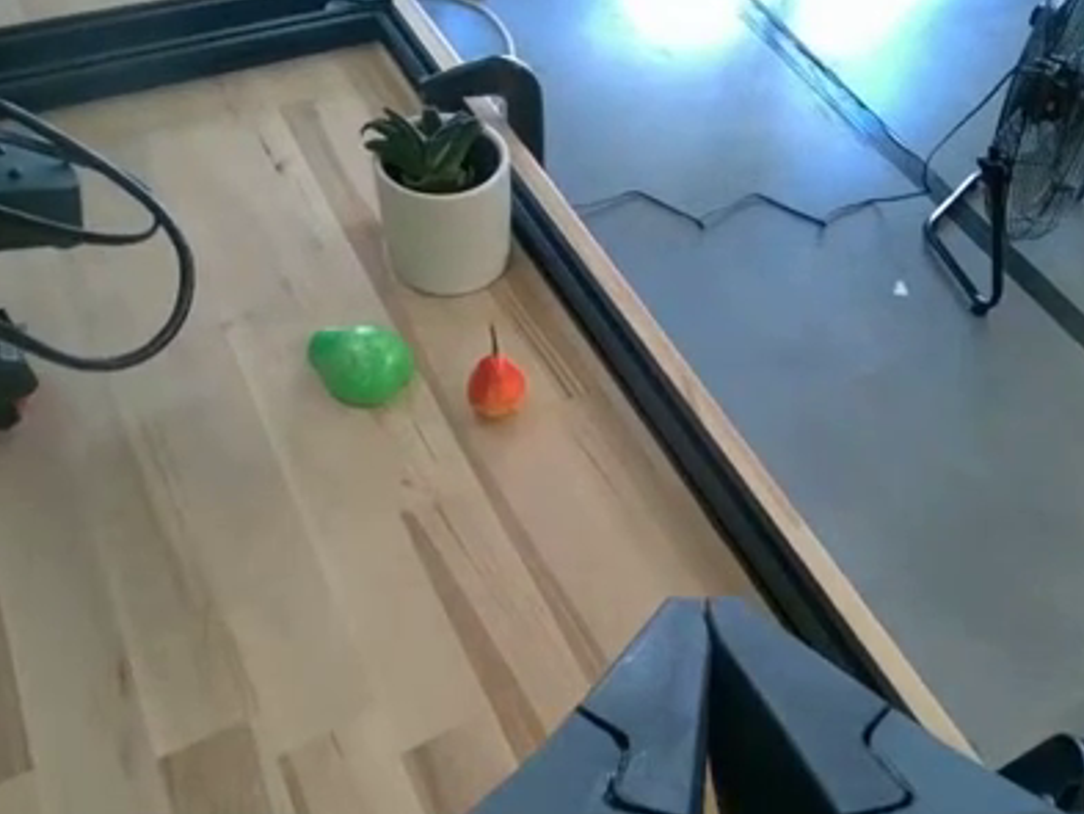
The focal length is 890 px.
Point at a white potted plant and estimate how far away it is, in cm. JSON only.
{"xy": [437, 153], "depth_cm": 48.9}
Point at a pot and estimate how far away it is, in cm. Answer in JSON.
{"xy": [450, 230], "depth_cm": 49.6}
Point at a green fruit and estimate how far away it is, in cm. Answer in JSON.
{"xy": [365, 362], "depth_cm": 48.0}
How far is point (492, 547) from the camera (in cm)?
44.3
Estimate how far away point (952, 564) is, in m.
1.491
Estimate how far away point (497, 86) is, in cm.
61.5
